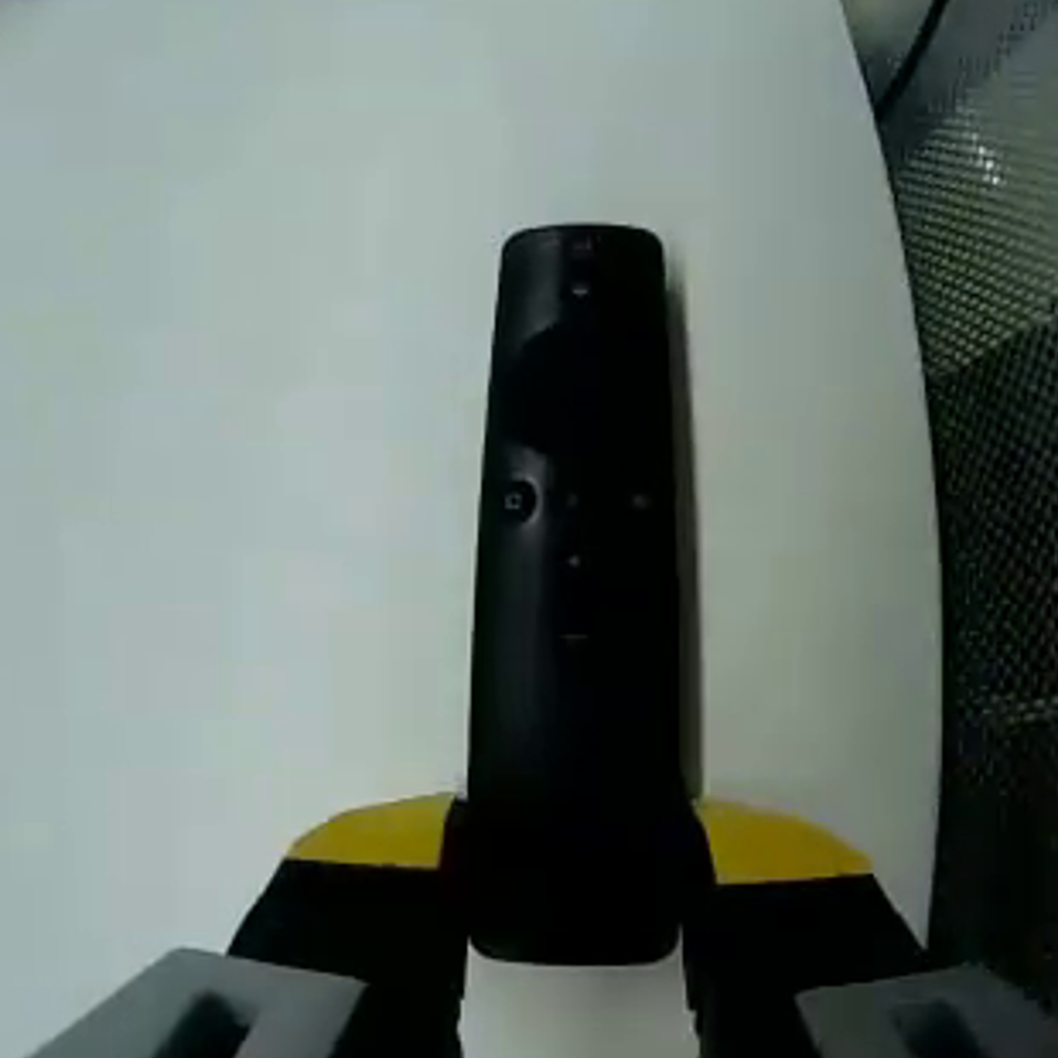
Determine the physical width of the black remote control.
[a] 6.2 centimetres
[b] 11.2 centimetres
[c] 3.5 centimetres
=> c
Based on this photo, what's the distance between the white tabletop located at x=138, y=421 and the black remote control located at x=578, y=558?
[a] 13.2 centimetres
[b] 9.1 centimetres
[c] 6.3 centimetres
=> a
